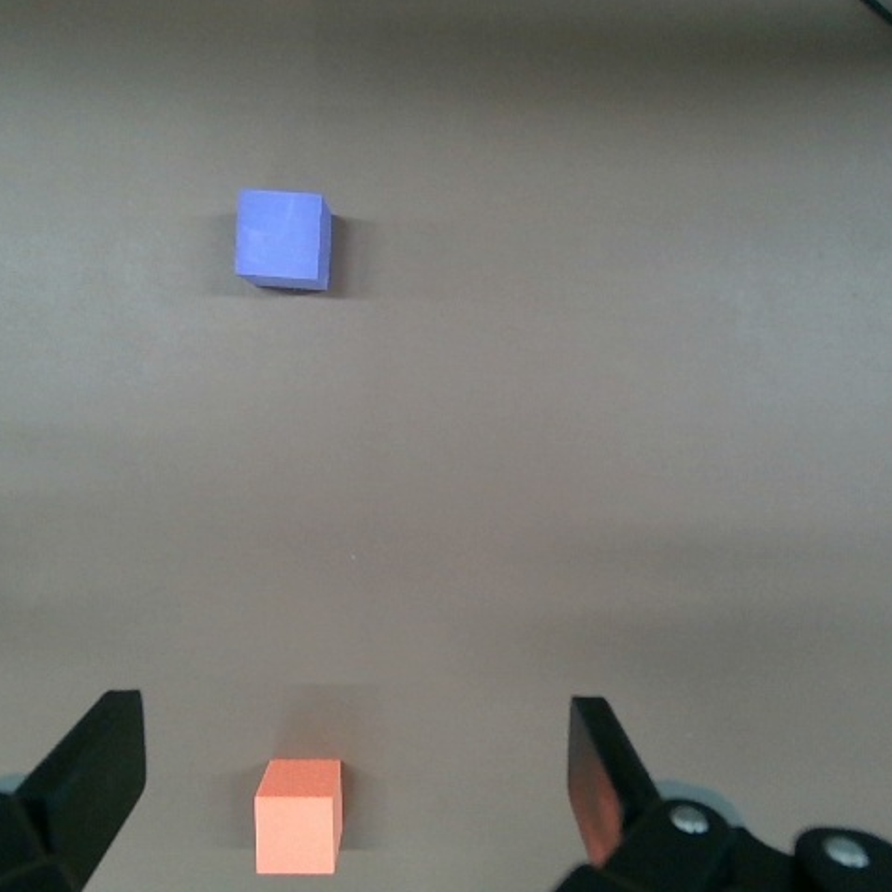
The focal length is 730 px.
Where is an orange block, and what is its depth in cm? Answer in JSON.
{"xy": [300, 797], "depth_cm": 55.5}
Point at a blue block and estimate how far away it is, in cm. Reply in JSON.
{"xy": [283, 227], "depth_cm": 51.1}
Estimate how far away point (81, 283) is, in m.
0.575
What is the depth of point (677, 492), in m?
0.587
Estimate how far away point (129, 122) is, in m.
0.563
